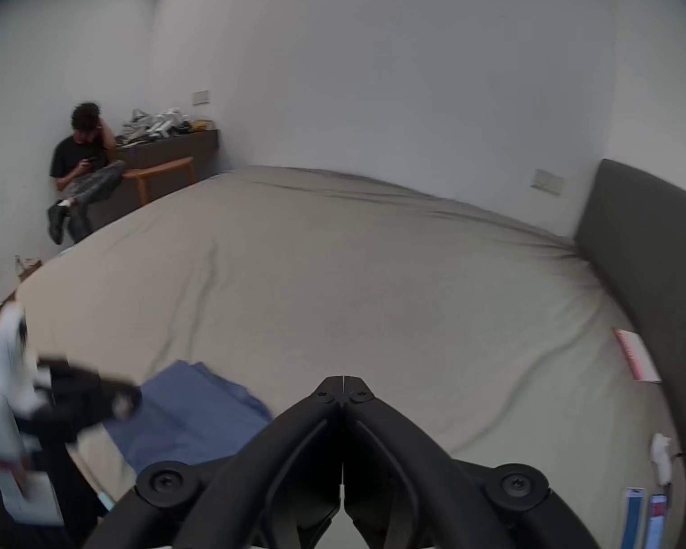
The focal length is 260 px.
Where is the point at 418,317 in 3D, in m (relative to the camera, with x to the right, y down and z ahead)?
(0.152, 0.088, 0.497)

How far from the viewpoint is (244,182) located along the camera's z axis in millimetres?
1156

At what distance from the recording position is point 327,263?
24.88 inches

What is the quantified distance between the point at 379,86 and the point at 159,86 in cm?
185.7

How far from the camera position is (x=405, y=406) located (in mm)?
341

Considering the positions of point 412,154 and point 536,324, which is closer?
point 536,324

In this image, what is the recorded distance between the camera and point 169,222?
2.527ft

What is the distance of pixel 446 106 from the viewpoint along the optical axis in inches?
38.03

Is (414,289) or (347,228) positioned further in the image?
(347,228)

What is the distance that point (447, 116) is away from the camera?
0.993m

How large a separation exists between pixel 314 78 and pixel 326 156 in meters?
0.453

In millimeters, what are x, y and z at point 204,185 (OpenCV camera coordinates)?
(-706, -449, 1119)

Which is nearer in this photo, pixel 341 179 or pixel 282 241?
pixel 282 241

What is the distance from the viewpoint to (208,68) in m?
1.190

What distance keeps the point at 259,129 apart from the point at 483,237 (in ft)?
4.514

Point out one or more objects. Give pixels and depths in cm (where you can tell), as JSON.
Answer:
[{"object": "person", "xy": [79, 169]}, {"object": "dark low cabinet", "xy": [174, 151], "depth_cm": 119.1}, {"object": "pink card", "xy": [634, 353]}, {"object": "dark grey headboard", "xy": [683, 298]}]

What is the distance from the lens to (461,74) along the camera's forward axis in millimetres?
853

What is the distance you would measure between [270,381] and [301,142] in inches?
52.29
